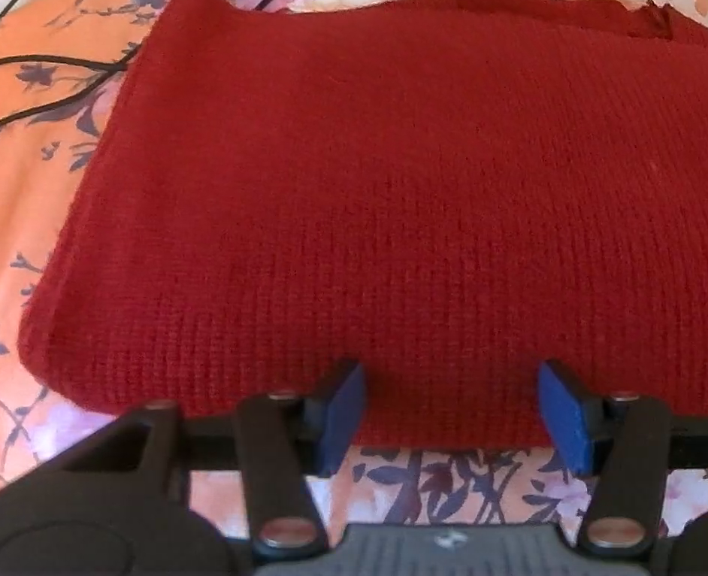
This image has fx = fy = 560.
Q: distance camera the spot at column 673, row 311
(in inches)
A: 5.8in.
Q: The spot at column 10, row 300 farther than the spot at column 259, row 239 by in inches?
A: 2.0in.
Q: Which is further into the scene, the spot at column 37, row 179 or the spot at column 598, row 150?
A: The spot at column 37, row 179.
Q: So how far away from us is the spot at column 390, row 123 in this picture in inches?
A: 8.0in.
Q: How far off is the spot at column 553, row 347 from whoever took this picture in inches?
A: 6.0in.
